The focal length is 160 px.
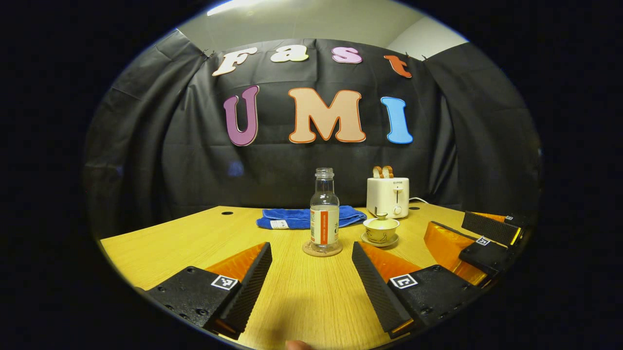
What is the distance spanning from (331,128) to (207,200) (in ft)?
2.48

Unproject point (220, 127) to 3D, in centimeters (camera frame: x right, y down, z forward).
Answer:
(-46.7, -28.9, 65.9)

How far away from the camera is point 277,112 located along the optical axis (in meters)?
0.63

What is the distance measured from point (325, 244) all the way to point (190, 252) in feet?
1.02

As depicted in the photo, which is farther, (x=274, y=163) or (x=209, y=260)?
(x=274, y=163)

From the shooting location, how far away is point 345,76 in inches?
24.93

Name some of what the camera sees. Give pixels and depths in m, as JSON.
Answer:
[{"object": "cloth", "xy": [302, 217], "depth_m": 0.494}, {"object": "coaster", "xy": [321, 250], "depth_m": 0.291}, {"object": "toaster", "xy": [388, 196], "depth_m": 0.468}, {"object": "lidded teacup", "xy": [381, 228], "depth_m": 0.283}, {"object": "worktop", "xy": [194, 243], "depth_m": 0.281}, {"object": "bottle", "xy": [324, 214], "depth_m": 0.285}]

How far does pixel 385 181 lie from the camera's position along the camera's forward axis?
1.558 ft

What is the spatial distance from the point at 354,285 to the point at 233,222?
467mm

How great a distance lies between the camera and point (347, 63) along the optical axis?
63.1 centimetres

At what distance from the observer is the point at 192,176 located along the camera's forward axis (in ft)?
2.20

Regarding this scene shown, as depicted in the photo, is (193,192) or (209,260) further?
(193,192)

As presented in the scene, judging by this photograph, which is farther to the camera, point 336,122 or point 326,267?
point 336,122

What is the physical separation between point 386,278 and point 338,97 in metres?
0.75

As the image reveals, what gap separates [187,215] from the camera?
2.192ft

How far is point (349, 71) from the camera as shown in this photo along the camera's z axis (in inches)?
24.93

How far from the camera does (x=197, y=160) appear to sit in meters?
0.67

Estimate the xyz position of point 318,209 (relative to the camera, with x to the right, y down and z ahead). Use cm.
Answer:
(1.3, 7.2, 29.1)
